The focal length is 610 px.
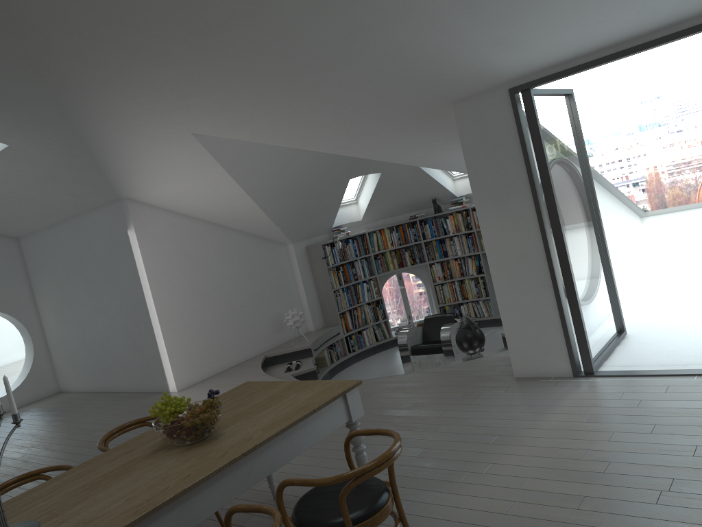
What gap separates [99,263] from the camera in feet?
28.0

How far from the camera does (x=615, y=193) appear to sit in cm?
725

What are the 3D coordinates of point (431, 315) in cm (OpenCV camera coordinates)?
(117, 102, 879)

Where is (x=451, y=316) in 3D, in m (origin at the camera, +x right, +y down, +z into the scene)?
(1.42, 1.01, 8.57)

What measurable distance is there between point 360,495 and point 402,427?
2.08m

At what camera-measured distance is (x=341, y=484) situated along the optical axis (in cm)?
294

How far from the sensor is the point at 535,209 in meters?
4.93

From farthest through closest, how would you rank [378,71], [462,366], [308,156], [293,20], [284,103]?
[308,156] → [462,366] → [284,103] → [378,71] → [293,20]

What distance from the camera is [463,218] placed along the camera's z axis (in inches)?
400

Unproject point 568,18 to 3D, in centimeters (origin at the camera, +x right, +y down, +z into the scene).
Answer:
(145, -151, 405)

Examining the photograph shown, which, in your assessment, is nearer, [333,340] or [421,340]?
[421,340]

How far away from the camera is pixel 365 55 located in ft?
14.9

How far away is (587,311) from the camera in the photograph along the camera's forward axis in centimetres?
1336

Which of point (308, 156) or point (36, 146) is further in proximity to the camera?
point (308, 156)

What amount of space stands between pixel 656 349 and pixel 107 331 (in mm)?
7094

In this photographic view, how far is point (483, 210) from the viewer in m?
5.21

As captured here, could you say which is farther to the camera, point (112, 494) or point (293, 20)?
point (293, 20)

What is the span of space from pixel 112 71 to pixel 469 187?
6.61m

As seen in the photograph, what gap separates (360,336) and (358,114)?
5.44 meters

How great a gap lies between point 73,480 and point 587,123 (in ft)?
69.9

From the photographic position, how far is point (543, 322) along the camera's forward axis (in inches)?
200

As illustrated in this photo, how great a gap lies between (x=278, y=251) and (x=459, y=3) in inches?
249

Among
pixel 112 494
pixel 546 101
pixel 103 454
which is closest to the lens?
pixel 112 494
